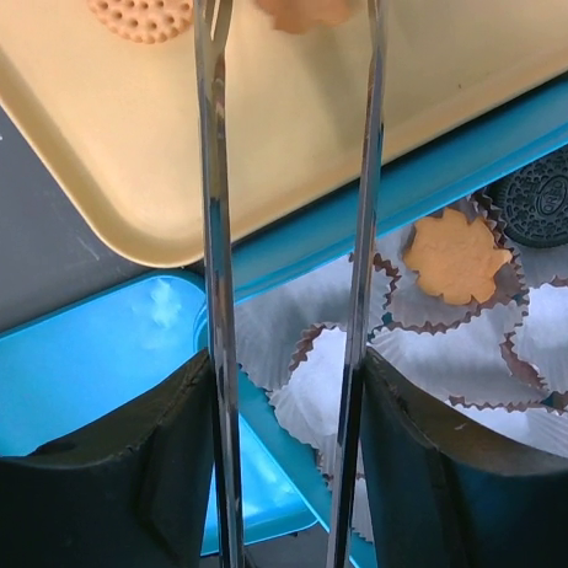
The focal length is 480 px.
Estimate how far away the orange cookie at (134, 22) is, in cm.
18.3
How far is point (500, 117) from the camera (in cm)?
18.4
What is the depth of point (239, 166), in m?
0.207
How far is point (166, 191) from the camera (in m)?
0.215
